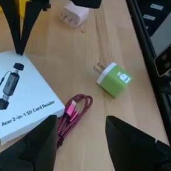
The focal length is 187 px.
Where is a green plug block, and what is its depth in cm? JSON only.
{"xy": [115, 82], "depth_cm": 26.5}
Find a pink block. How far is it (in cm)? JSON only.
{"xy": [74, 14], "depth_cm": 34.2}
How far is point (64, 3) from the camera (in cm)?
40.2
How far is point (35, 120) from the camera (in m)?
0.201
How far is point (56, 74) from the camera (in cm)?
28.1
